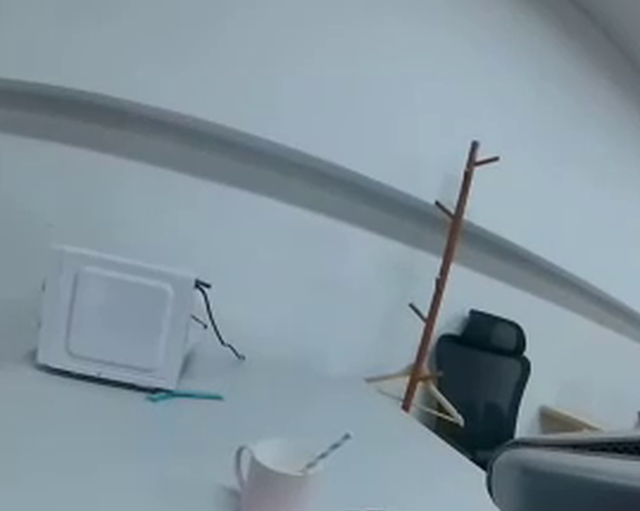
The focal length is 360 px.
### Please tell me the depth of the cup at column 277, row 483 as seen from the camera. Round it. Use a full sentence.
From the viewpoint of this photo, the cup at column 277, row 483 is 1ft away.

### Roughly how far is pixel column 472, row 409 from the cup at column 277, row 483 in the actual scene? Round it. Use a full sentence.
Going straight from pixel column 472, row 409 to the cup at column 277, row 483 covers 4ft.

### Need to know if pixel column 105, row 478 is further from the camera than pixel column 484, row 39. Reply YES or NO.
NO

### Tell me how far it is between pixel column 105, row 478 and pixel column 474, row 205. Round it. Use a full sentence.
The straight-line distance between pixel column 105, row 478 and pixel column 474, row 205 is 5ft.

### How far away does pixel column 324, row 322 sit from the point where this was shot? Round it. Use a full sentence.
The camera's distance to pixel column 324, row 322 comes out to 5ft.

